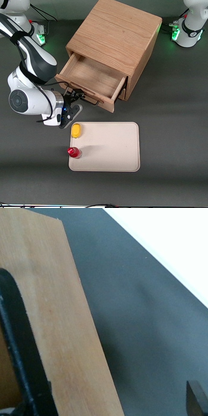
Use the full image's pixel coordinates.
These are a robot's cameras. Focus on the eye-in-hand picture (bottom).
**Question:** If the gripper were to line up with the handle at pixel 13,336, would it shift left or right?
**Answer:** left

